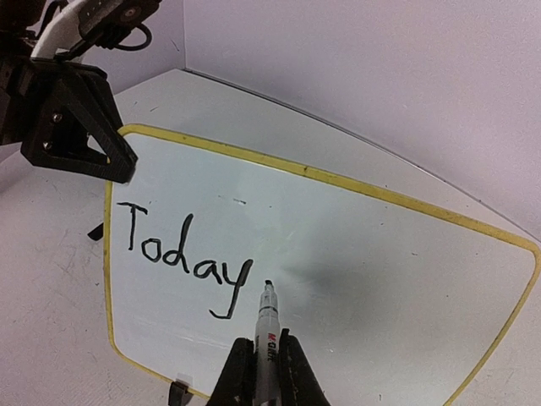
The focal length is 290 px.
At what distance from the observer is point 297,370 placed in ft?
0.228

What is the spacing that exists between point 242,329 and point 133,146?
137 mm

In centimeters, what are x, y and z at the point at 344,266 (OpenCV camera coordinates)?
(4.5, 3.4, 15.5)

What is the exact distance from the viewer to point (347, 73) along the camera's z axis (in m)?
0.535

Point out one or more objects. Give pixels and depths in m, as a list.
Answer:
- white marker (267, 325): 0.105 m

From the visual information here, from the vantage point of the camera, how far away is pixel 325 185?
0.480 feet

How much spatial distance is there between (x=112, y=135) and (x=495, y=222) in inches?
23.40

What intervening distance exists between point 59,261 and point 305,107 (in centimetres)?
58.3

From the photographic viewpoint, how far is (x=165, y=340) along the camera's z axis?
0.665 ft

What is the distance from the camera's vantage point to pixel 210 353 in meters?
0.195

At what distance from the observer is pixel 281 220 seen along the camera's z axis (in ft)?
0.512

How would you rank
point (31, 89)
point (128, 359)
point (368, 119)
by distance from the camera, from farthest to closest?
point (368, 119)
point (128, 359)
point (31, 89)

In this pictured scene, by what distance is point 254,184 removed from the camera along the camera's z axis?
15.4 cm

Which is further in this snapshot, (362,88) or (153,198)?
(362,88)

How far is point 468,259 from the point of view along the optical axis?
0.138 meters

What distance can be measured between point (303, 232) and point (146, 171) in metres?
0.100

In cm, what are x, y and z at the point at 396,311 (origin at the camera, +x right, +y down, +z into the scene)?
(8.0, 6.5, 15.6)

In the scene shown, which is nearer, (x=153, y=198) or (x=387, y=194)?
(x=387, y=194)
